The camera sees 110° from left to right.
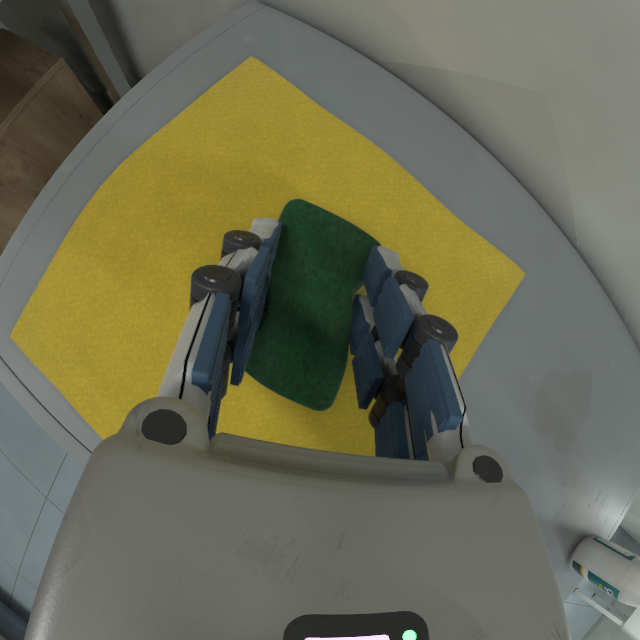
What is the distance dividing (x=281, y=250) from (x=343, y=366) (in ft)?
0.21

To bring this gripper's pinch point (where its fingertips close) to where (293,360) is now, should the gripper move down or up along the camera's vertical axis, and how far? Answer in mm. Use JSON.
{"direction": "down", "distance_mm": 31}

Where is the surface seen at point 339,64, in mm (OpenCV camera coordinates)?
(17, -223, 230)

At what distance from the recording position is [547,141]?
0.647ft

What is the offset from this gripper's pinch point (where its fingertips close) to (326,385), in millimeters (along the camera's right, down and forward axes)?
(5, 44, 16)

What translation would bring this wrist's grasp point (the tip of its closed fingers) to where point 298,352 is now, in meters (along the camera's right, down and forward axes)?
(-0.009, 0.027, 0.015)

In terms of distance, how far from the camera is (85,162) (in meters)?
0.20

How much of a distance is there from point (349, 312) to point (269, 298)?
3.9cm

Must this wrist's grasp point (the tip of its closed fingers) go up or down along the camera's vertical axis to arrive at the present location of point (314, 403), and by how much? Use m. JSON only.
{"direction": "down", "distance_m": 0.053}

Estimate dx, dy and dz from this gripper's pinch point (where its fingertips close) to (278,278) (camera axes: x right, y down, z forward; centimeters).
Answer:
(-1.8, -0.9, 1.0)

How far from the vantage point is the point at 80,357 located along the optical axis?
0.19 m

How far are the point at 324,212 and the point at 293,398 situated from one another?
9.7 centimetres

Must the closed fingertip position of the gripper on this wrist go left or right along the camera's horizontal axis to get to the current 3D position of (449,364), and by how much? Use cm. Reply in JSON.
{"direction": "right", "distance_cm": 3.8}

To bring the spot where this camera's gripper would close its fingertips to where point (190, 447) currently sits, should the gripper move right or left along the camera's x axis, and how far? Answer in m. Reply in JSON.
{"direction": "left", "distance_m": 0.019}

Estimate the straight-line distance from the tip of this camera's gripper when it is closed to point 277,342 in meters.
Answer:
0.03

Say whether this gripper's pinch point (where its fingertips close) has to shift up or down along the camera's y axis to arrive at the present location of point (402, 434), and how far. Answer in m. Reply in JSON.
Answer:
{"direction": "down", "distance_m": 0.047}

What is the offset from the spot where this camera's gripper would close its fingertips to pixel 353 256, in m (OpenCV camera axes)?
(0.019, -0.021, 0.017)

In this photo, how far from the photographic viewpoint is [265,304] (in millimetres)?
159

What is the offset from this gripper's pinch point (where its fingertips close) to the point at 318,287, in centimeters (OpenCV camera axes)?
(0.1, -0.5, 1.7)

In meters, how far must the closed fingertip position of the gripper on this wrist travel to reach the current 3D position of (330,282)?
0.02
